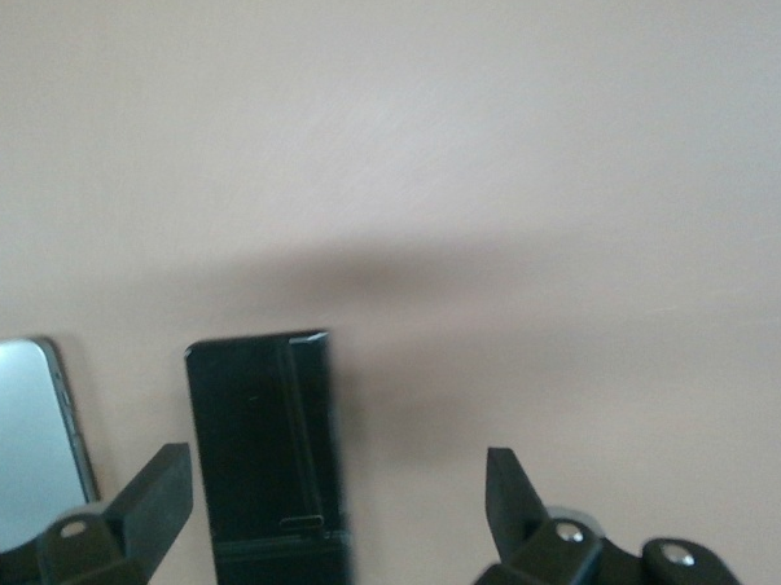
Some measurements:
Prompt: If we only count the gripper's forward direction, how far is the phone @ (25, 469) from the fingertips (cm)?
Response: 8.5 centimetres forward.

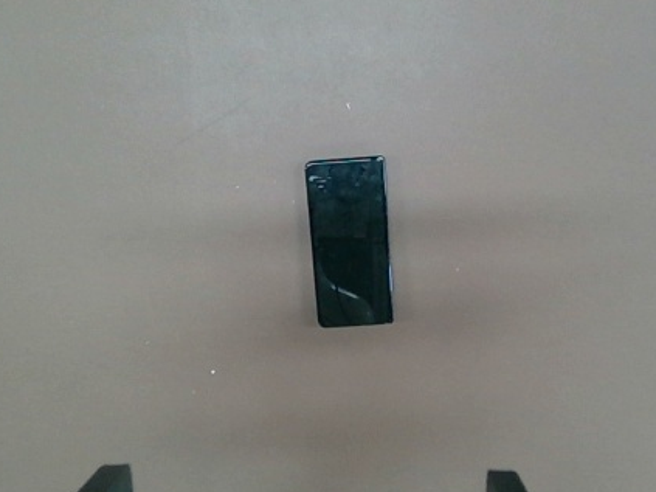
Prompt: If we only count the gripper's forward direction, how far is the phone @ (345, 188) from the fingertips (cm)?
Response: 39.5 centimetres forward.

